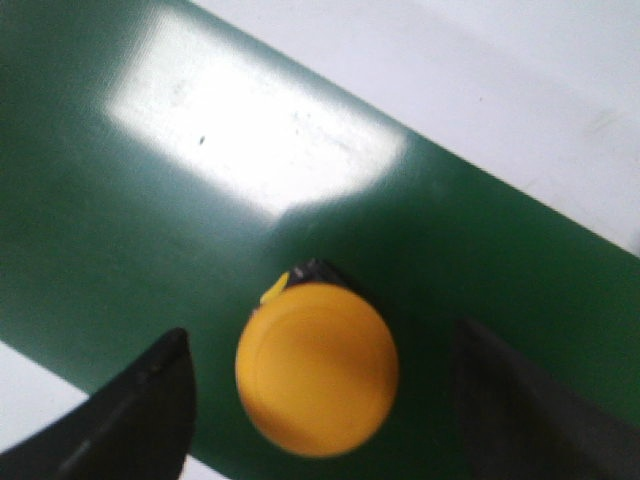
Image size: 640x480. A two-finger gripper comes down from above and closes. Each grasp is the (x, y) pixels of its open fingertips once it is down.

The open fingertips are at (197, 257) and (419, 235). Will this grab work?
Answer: No

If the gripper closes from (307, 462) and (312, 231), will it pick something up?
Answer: Yes

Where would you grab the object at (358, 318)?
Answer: [[214, 325], [427, 367]]

